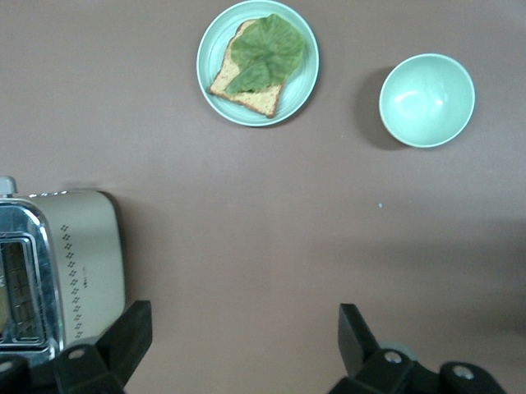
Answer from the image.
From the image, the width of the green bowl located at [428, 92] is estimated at 0.14 meters.
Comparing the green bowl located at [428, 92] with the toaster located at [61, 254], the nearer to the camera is the toaster.
